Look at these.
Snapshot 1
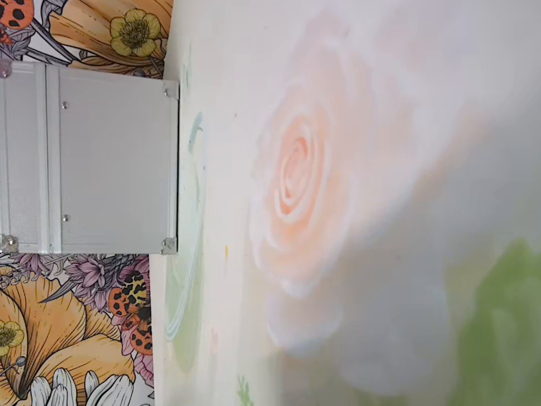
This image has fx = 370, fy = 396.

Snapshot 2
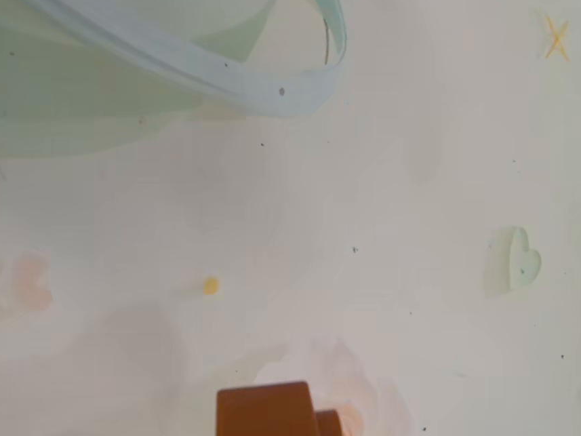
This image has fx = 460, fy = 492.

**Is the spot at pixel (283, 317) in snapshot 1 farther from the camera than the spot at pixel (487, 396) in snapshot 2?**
no

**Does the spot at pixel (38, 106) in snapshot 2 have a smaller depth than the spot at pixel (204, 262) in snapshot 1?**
yes

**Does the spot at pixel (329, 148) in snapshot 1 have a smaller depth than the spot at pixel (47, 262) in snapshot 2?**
yes

